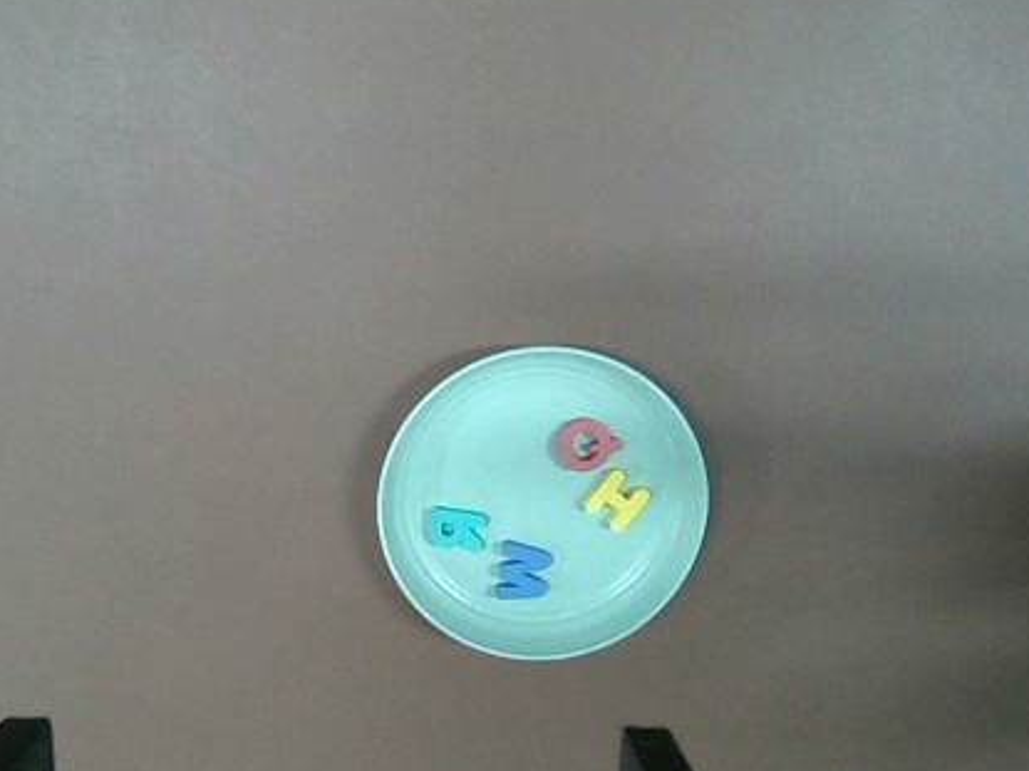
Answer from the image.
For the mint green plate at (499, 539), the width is 20.0 centimeters.
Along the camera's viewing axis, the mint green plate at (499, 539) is 60.9 centimeters out.
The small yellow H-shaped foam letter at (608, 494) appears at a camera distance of 59.5 centimeters.
